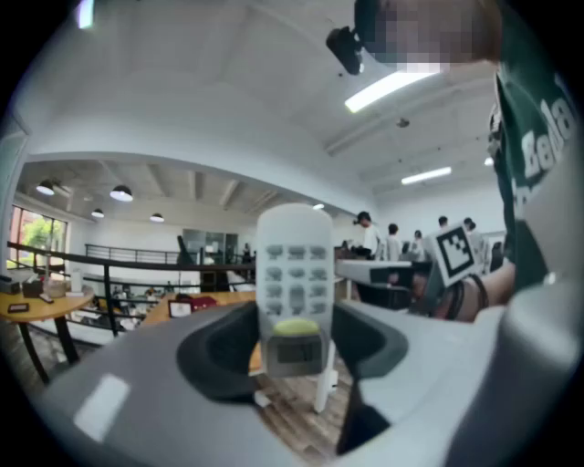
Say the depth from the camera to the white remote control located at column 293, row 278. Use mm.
85 millimetres

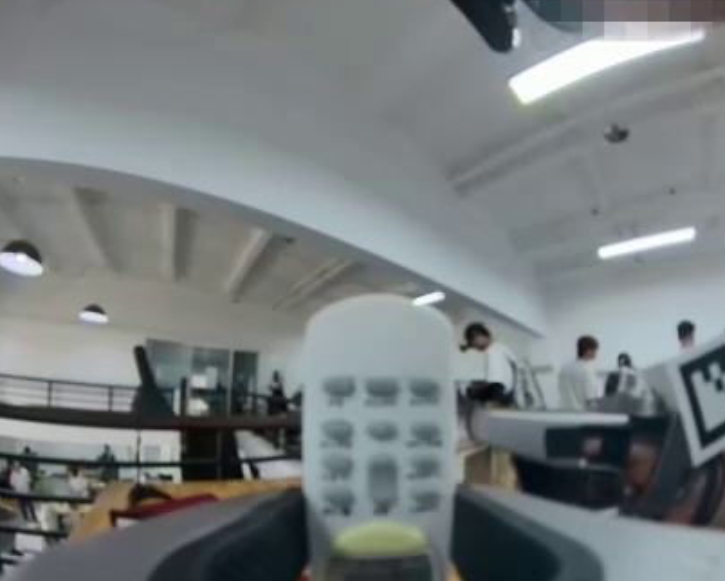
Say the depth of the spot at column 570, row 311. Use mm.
3831 millimetres

